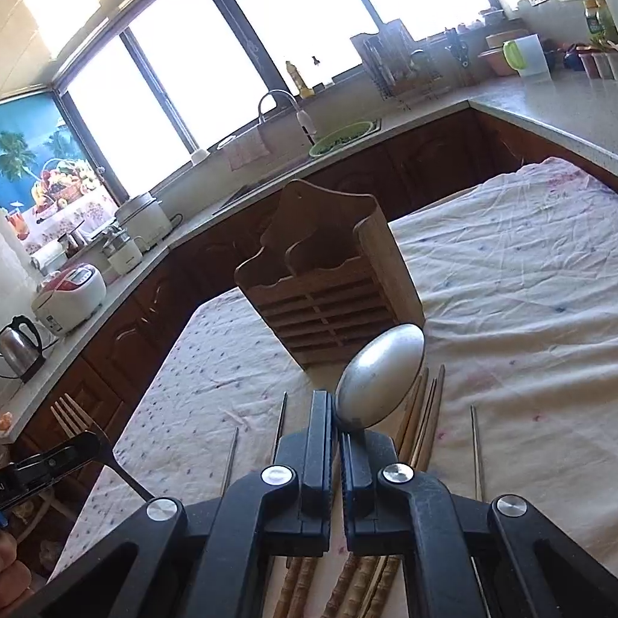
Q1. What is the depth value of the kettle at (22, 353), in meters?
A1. ~1.08 m.

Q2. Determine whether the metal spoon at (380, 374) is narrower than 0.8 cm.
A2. No.

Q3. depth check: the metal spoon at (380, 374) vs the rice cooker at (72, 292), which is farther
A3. The rice cooker.

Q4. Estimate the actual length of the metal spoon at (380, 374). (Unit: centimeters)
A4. ~4 cm.

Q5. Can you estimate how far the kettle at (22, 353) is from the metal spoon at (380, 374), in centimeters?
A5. ~157 cm.

